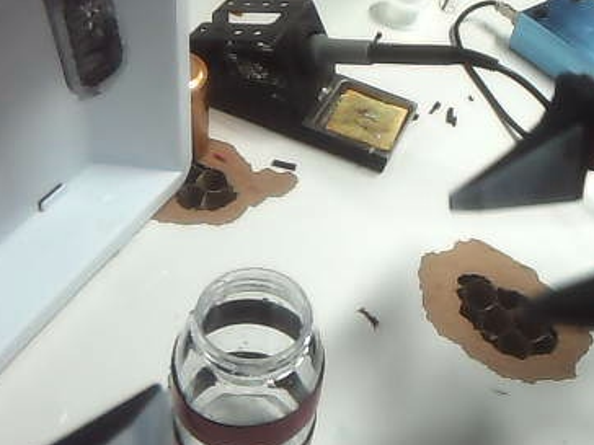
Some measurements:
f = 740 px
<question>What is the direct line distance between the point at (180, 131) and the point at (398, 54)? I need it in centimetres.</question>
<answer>15.4 cm</answer>
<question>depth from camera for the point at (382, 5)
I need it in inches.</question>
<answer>Depth: 25.4 in.</answer>
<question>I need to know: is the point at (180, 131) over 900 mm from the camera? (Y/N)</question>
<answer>N</answer>
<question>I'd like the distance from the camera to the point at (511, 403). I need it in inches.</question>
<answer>Roughly 16.4 in from the viewpoint.</answer>
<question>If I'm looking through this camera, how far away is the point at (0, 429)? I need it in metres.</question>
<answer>I'd say 0.394 m.</answer>
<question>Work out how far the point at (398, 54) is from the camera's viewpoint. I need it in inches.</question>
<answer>It's about 19.6 in away.</answer>
